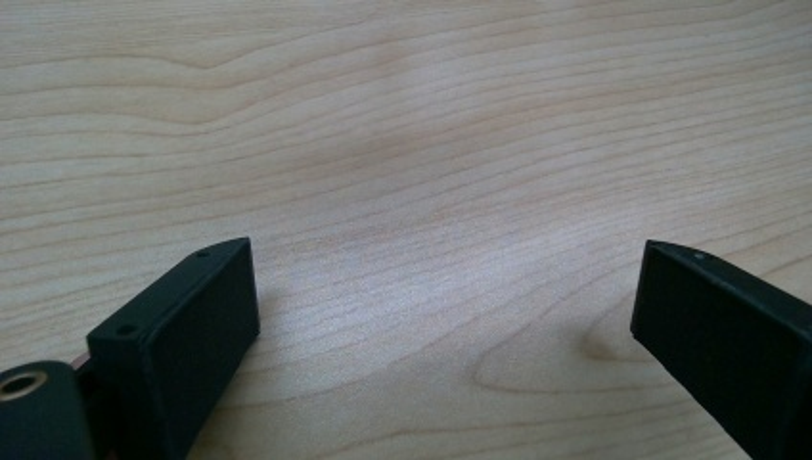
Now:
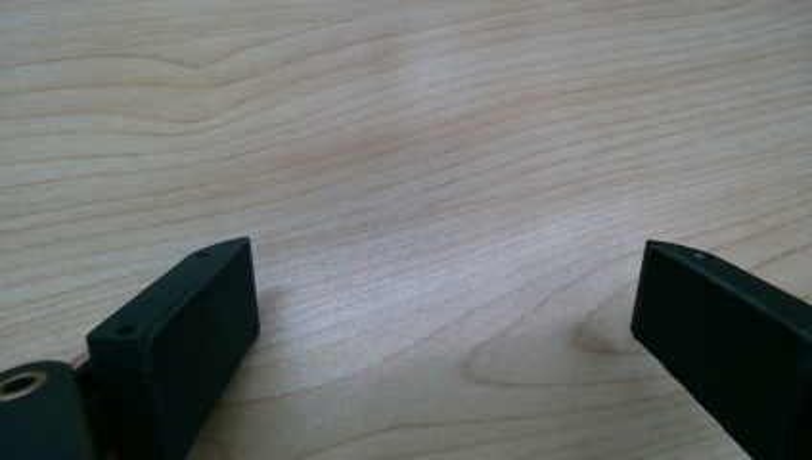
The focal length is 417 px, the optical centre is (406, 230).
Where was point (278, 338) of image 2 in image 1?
[284, 342]
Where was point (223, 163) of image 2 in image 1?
[230, 165]
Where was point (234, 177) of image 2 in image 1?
[241, 179]
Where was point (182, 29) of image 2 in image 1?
[190, 30]
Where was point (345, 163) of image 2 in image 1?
[352, 167]
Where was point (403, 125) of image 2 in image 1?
[410, 129]
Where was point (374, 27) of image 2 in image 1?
[381, 31]
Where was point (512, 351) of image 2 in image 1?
[518, 357]
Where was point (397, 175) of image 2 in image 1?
[404, 179]
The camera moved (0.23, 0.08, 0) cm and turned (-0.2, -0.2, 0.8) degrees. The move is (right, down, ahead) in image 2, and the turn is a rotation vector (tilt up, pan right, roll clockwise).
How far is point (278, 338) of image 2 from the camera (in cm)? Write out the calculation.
Match in image 1: (284, 342)
Lens distortion: small
Without the rotation = (284, 342) rotated by (0.2, 0.2, -0.8) degrees = (287, 342)
Parallax in x = 287 - 278 = 9 px, too small to triangulate
Estimated depth ≈ 9.8 cm
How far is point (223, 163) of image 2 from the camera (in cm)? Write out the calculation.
Match in image 1: (230, 165)
Lens distortion: small
Without the rotation = (230, 165) rotated by (0.2, 0.2, -0.8) degrees = (231, 166)
Parallax in x = 231 - 223 = 8 px, too small to triangulate
Estimated depth ≈ 12.0 cm
